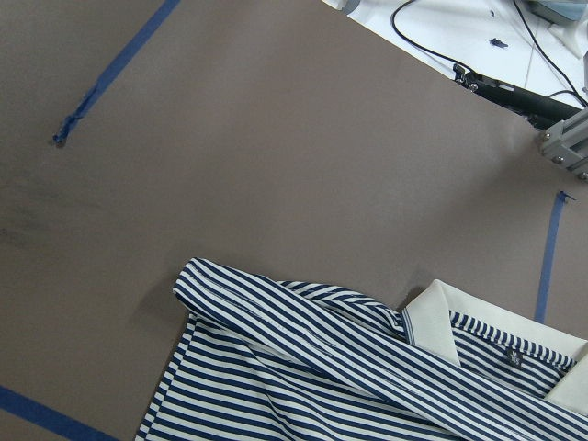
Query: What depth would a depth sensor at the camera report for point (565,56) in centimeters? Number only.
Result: 68.5
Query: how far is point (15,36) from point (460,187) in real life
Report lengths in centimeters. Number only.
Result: 37.6
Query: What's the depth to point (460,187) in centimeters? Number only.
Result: 38.4
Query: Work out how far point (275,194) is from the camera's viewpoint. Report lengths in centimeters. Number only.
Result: 32.8
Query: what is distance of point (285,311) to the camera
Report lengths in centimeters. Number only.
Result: 28.8
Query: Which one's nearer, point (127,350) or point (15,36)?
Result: point (127,350)
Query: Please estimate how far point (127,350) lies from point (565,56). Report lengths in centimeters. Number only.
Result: 76.8
